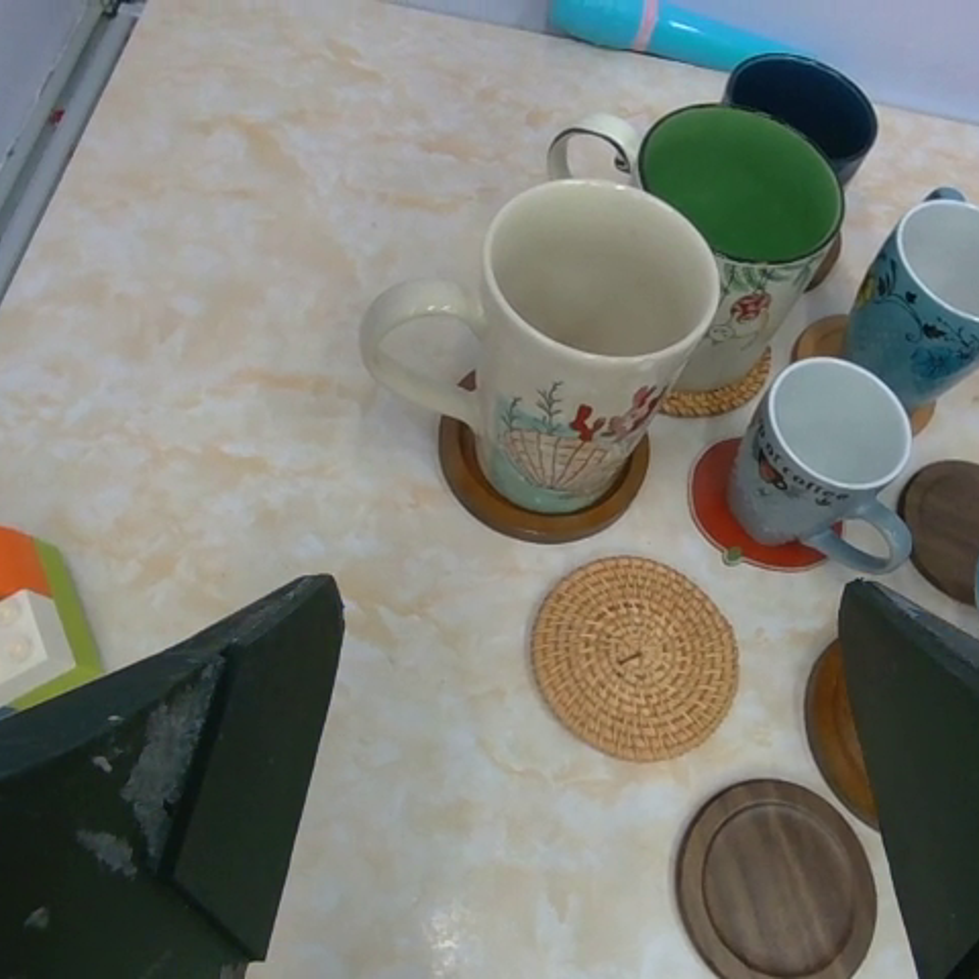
Question: If the camera swivels sideways, in which direction, left or right, does the woven tan coaster at (637, 657) get centred before it is lost?
Answer: right

Question: Suppose the dark wooden coaster at (774, 882) gets bumped leftward in the photo. Does that move it toward the centre?
Answer: yes

Question: Imagine arms parked at each side of the frame. Which arm, left or right, would need to stretch more to reach the dark wooden coaster at (774, 882)?
Answer: left

Question: Dragging the woven tan coaster at (637, 657) to the right in the image: away from the centre or toward the centre?
Answer: away from the centre

